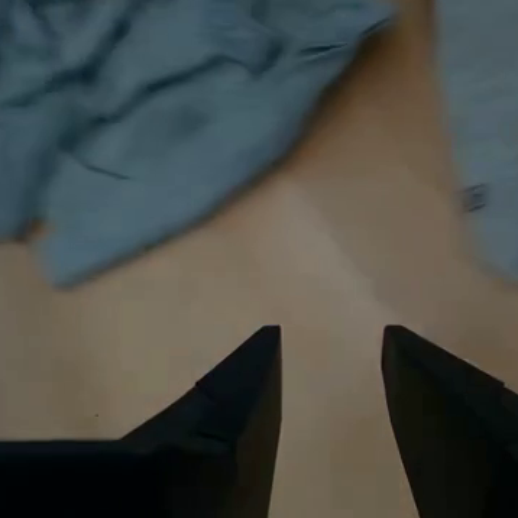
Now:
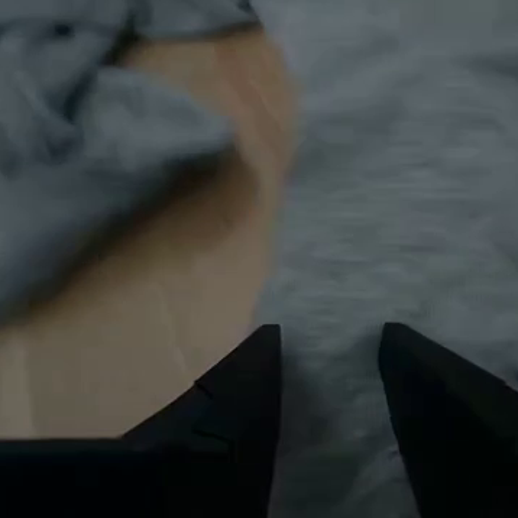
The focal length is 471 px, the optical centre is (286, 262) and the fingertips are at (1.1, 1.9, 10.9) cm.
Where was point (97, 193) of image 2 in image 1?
[313, 74]
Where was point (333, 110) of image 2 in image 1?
out of view
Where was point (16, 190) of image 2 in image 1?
[258, 86]
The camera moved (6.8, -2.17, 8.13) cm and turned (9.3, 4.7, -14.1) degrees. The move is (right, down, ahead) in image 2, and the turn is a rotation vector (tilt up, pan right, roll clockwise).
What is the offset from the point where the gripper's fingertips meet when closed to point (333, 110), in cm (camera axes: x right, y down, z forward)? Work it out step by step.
Same point in image 1: out of view, so can't triangulate
Depth: about 13.9 cm
Right of the camera = (x - centre x) * depth / focal length = (333 - 286) * 13.9 / 471 = 1.4 cm
Down from the camera = (y - centre y) * depth / focal length = (110 - 262) * 13.9 / 471 = -4.5 cm
From the fingertips = (right, down, depth) - fingertips = (1.4, -4.5, 13.9) - (1.1, 1.9, 10.9) = (0.3, -6.4, 3.0) cm
Between the fingers? no
